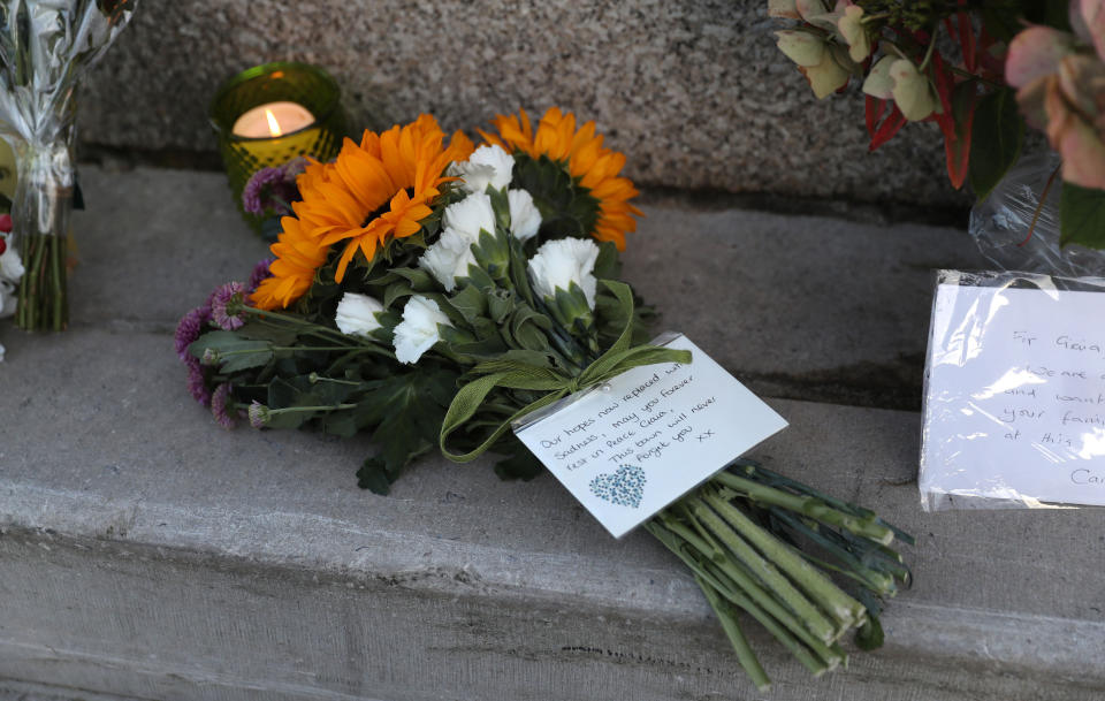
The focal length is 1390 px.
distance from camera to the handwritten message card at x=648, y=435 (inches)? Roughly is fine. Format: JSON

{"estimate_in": 30}

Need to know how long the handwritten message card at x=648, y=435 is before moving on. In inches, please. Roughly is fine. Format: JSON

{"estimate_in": 5}

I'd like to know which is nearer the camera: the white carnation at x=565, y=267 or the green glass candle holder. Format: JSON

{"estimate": "white carnation"}

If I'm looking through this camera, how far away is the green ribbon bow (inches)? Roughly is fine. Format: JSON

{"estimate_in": 31}

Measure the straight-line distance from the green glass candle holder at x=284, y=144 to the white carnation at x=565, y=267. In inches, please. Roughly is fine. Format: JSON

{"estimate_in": 11}

